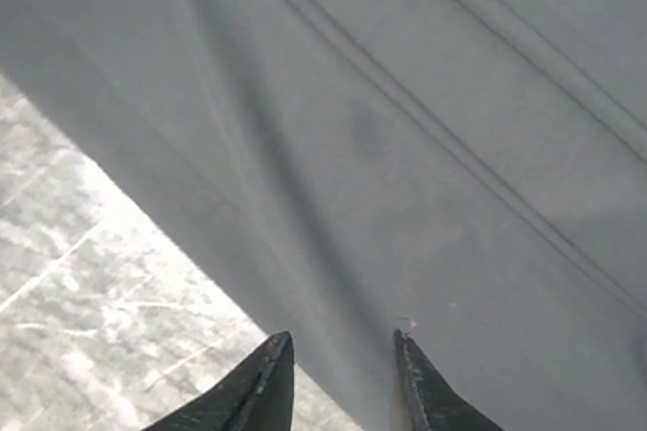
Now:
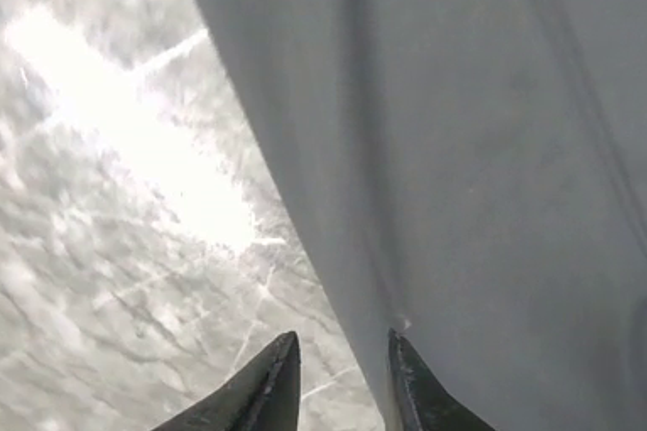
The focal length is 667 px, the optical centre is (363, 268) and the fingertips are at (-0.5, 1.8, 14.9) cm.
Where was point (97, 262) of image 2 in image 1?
[144, 345]
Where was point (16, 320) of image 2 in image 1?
[79, 403]
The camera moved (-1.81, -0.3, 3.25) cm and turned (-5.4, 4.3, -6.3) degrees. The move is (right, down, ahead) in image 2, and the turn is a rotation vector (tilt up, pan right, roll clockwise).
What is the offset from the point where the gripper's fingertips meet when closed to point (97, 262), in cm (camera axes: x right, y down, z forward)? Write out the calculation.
In image 1: (144, 345)
Lens distortion: small, but the point shifts too little to triangulate reliably
Depth by eye ≈ 27.3 cm
Right of the camera = (x - centre x) * depth / focal length = (97 - 363) * 27.3 / 667 = -10.9 cm
Down from the camera = (y - centre y) * depth / focal length = (262 - 268) * 27.3 / 667 = -0.2 cm
From the fingertips = (right, down, depth) - fingertips = (-10.9, -0.2, 27.3) - (-0.5, 1.8, 14.9) = (-10.4, -2.0, 12.4) cm
Between the fingers? no
